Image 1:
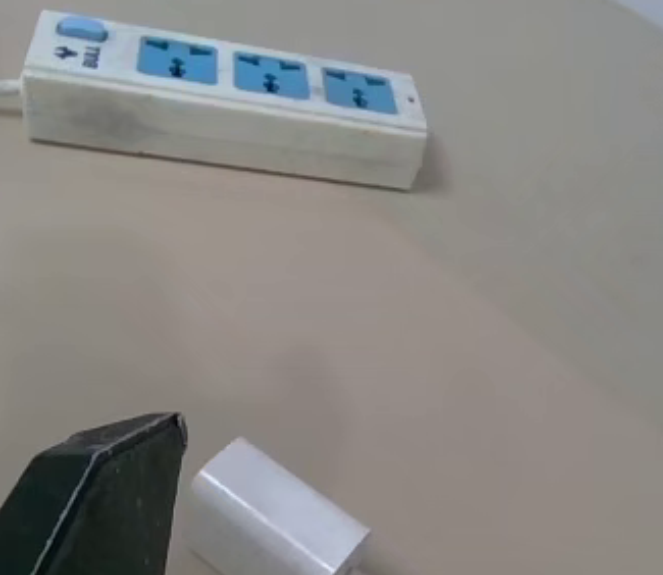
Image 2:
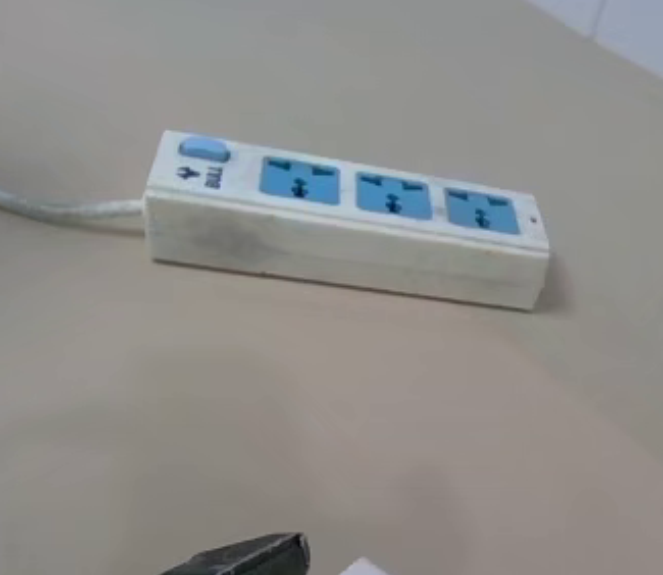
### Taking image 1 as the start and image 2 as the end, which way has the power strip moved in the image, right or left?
Right

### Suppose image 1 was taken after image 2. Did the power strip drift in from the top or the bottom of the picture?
The bottom

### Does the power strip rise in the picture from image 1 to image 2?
No

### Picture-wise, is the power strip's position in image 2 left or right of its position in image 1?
Right

